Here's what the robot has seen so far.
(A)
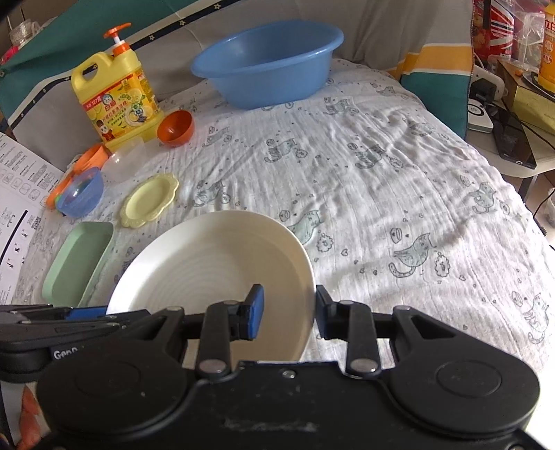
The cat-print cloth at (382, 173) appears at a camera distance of 25.1 centimeters.
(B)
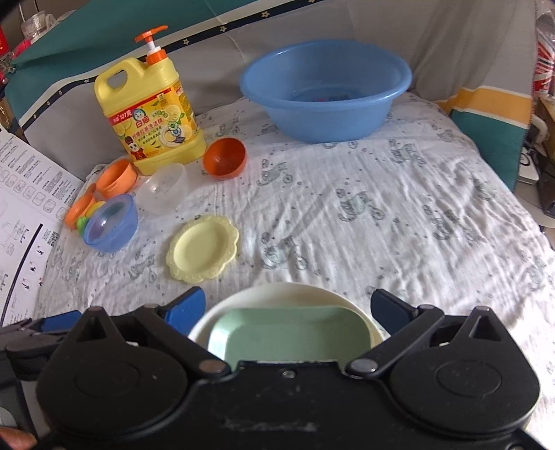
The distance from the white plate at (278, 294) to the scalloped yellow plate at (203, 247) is 12.8 centimeters.
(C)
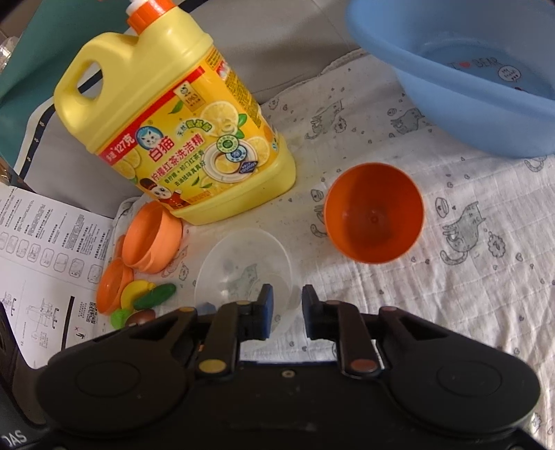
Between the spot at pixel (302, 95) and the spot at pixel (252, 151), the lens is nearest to the spot at pixel (252, 151).
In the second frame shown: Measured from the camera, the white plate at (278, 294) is 22.7 centimeters away.
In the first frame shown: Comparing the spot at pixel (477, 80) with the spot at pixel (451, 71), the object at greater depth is the spot at pixel (477, 80).
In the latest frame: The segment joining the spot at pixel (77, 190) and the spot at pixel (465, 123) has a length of 67.0 centimeters.
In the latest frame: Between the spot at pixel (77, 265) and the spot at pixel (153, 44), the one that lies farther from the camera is the spot at pixel (77, 265).
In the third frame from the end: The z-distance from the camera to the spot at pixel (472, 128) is 33.2 centimeters.
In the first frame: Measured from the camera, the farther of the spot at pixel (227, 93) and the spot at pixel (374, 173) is the spot at pixel (227, 93).
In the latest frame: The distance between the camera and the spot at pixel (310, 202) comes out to 22.8 centimeters.
